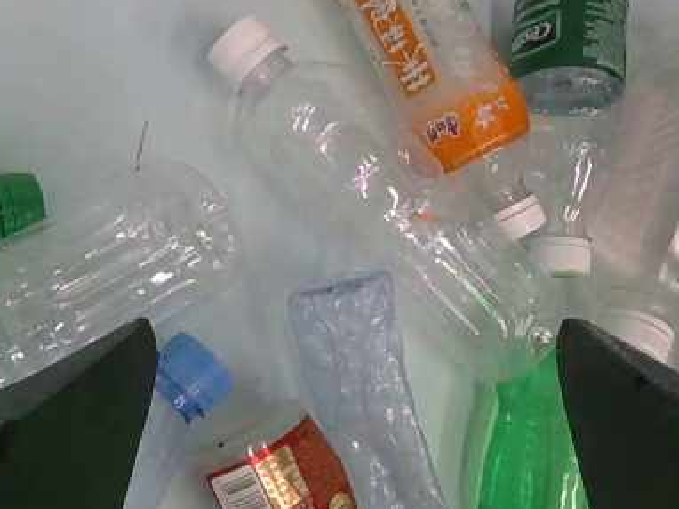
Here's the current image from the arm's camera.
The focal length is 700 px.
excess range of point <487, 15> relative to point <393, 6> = 8 cm
